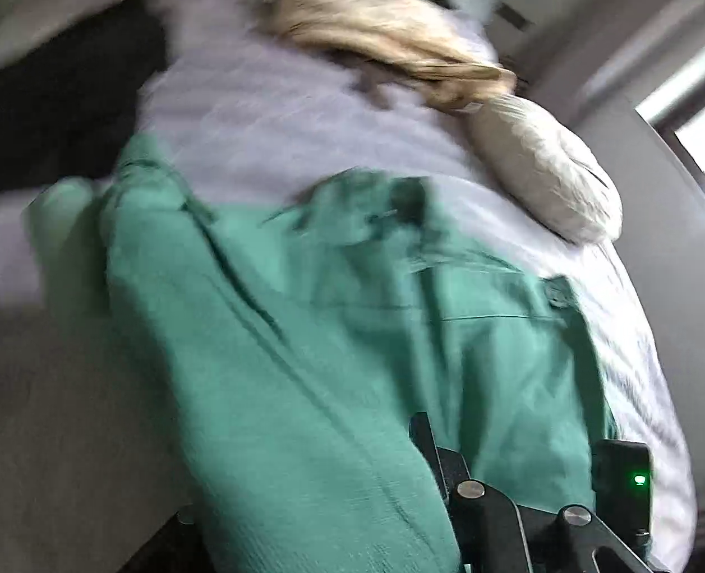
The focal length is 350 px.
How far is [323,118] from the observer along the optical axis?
15.89 inches

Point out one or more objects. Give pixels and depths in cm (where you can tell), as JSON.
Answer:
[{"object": "pale lilac bedspread", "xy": [281, 125], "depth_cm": 36.7}, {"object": "green garment", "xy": [326, 372]}]

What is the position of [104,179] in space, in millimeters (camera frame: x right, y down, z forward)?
(-216, -99, 234)

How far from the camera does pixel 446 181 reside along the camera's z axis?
1.449 feet

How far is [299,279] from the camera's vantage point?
0.811 ft

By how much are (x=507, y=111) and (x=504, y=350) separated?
458 mm

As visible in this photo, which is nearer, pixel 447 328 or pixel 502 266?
pixel 447 328

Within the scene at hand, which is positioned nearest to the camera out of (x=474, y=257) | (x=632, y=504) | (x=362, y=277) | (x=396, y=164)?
(x=632, y=504)

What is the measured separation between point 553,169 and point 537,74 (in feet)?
4.554

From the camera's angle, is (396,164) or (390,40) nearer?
(396,164)

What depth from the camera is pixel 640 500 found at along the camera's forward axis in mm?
115

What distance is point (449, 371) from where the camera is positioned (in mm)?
249

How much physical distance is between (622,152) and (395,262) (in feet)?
4.795

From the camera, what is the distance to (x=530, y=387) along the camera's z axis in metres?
0.279

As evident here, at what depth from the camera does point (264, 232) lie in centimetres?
25.5

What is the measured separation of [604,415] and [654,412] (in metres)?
0.285

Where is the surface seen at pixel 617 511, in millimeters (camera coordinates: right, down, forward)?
(149, 123, 121)

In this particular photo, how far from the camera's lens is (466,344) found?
0.269 meters
